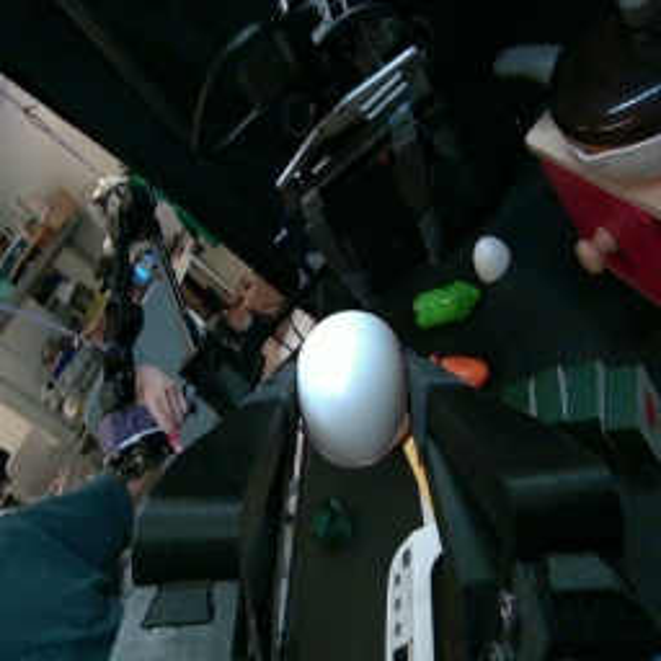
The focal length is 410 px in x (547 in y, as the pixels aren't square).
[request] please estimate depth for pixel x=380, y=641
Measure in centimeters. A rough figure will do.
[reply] 36
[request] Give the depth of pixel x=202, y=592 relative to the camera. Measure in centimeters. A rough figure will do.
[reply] 7
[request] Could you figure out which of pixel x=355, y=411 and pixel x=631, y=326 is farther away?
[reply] pixel x=631, y=326
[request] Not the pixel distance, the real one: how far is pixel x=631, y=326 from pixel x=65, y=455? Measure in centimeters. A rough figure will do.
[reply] 458
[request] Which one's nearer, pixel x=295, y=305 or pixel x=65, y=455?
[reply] pixel x=295, y=305
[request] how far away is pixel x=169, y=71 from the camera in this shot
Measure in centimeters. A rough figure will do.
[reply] 63
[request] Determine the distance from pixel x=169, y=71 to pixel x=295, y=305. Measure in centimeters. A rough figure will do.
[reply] 40
